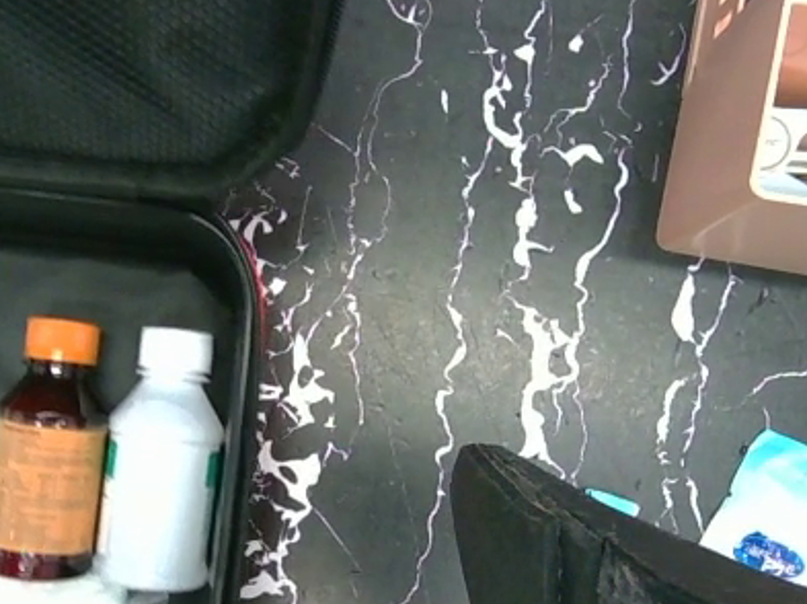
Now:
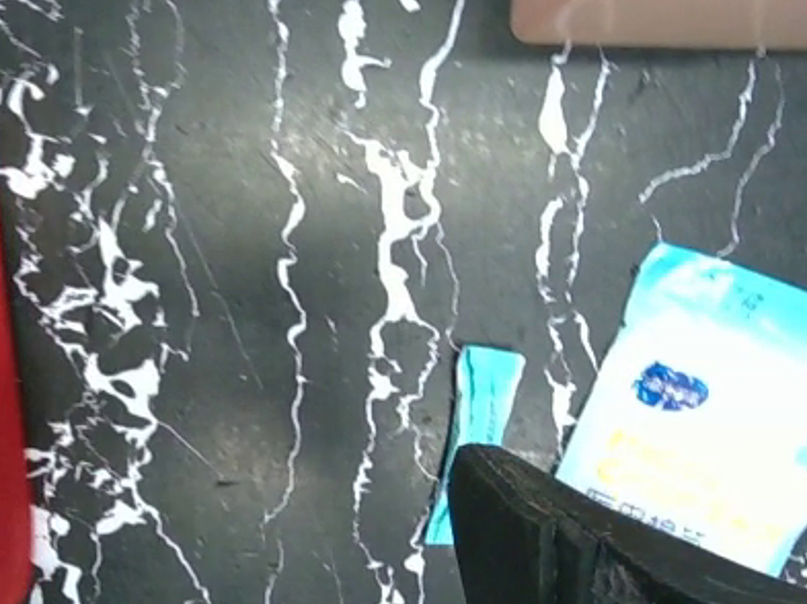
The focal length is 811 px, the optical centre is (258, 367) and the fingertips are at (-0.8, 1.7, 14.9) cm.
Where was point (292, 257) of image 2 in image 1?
[449, 390]
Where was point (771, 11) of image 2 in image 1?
out of view
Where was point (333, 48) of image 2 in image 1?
[509, 231]
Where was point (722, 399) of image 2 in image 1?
out of view
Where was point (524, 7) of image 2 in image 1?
[669, 224]
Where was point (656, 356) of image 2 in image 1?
[757, 526]
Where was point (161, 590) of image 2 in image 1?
out of view
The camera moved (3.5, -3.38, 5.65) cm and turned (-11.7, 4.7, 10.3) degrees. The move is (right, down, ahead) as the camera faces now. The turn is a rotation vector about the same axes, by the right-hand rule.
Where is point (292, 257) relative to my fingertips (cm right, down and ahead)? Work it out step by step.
Match in image 1: (449, 390)
Lens distortion: small
Without the rotation = (449, 390) rotated by (11.7, -4.7, -10.3) degrees = (369, 196)
Shift in x = 369 - 292 = 77 px
Pixels from centre = 369 - 258 = 111 px
Depth = (focal length · move right - pixels from centre · move ahead) / shift = (811 · 3.5 - 111 · 5.65) / 77 = (2838.5 - 627.15) / 77 = 2211.35 / 77 = 28.7 cm
Right of the camera = (x - centre x) · depth / focal length = (292 - 258) · 28.7 / 811 = 1.2 cm
Down from the camera = (y - centre y) · depth / focal length = (257 - 367) · 28.7 / 811 = -3.9 cm
From the fingertips = (right, down, depth) - fingertips = (1.2, -3.9, 28.7) - (-0.8, 1.7, 14.9) = (2.0, -5.6, 13.8) cm
Between the fingers? no
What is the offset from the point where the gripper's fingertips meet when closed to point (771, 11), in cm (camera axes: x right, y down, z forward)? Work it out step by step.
Match in image 1: out of view, so can't triangulate
Estimated depth ≈ 22.1 cm
Right of the camera ≈ 14.2 cm
Down from the camera ≈ -9.8 cm
From the fingertips = (right, down, depth) - fingertips = (14.2, -9.8, 22.1) - (-0.8, 1.7, 14.9) = (15.0, -11.5, 7.2) cm
Between the fingers? no
